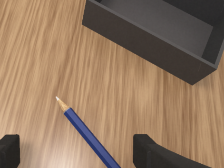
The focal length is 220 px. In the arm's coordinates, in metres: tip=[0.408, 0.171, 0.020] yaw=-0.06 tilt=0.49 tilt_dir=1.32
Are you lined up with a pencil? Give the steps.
Pencil: at (89, 137)
Spot straight below the gripper: (74, 151)
Error right in the picture ≈ 0.010 m
Error up in the picture ≈ 0.010 m
Picture right, in the arm's axes = (cos(yaw), sin(yaw)) = (cos(-0.06), sin(-0.06)) = (0.998, -0.060)
Picture up, in the arm's axes = (-sin(yaw), cos(yaw)) = (0.060, 0.998)
Move = error right × picture right + error up × picture up = 0.010 × (0.998, -0.060) + 0.010 × (0.060, 0.998) = (0.011, 0.009) m
Target = tip + move = (0.408, 0.171) + (0.011, 0.009) = (0.419, 0.180) m
Distance to move = √(0.011² + 0.009²) = 0.014 m
Lined up (within 0.02 m)? 0.014 < 0.02, so yes
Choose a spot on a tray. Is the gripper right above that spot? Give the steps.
Tray: at (171, 22)
Spot straight below the gripper: (74, 151)
Error right in the picture ≈ 0.096 m
Error up in the picture ≈ 0.122 m
Picture right, in the arm's axes = (cos(yaw), sin(yaw)) = (cos(-0.06), sin(-0.06)) = (0.998, -0.060)
Picture up, in the arm's axes = (-sin(yaw), cos(yaw)) = (0.060, 0.998)
Move = error right × picture right + error up × picture up = 0.096 × (0.998, -0.060) + 0.122 × (0.060, 0.998) = (0.103, 0.116) m
Target = tip + move = (0.408, 0.171) + (0.103, 0.116) = (0.511, 0.287) m
Distance to move = √(0.103² + 0.116²) = 0.155 m
Lined up (within 0.02 m)? 0.155 ≥ 0.02, so no
